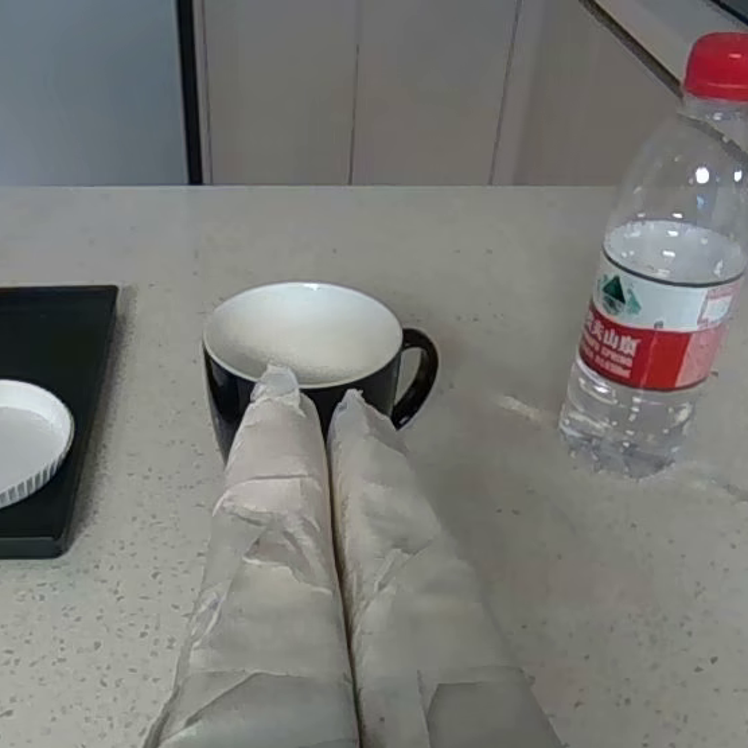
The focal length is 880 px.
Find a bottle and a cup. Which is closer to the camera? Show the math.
Bottle: pixel (690, 203), depth ≈ 35.8 cm
Cup: pixel (314, 327), depth ≈ 42.2 cm
Compare the depths: 35.8 < 42.2
Closer: bottle
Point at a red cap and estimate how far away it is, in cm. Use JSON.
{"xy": [732, 58], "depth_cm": 32.5}
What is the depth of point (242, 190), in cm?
70.3
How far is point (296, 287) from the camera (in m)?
0.42
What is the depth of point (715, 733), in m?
0.35
